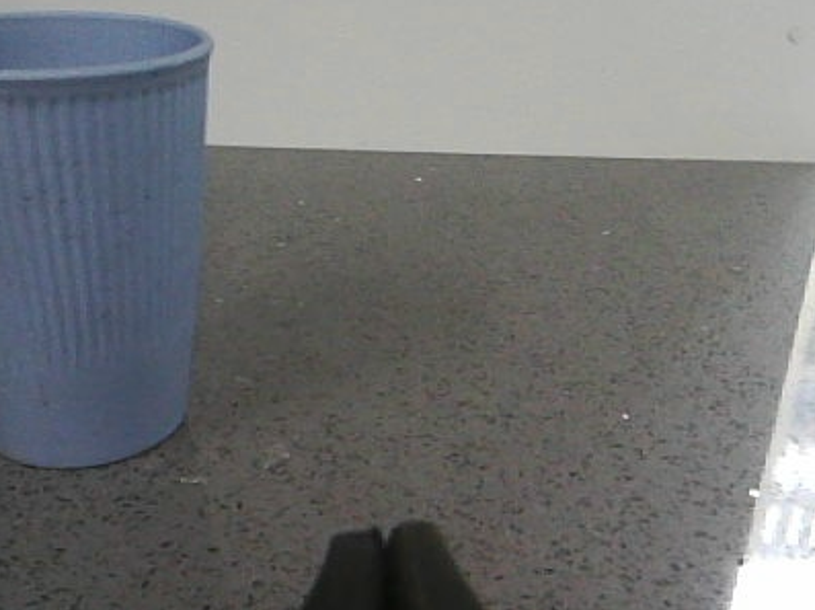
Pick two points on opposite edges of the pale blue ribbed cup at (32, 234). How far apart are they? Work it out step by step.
Actual size ≈ 12.5 cm
Edges: (32, 13), (32, 463)
Size in pixels = 463 - 13 = 450 px
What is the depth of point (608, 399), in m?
0.315
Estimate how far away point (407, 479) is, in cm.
27.2
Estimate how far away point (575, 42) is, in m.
0.530
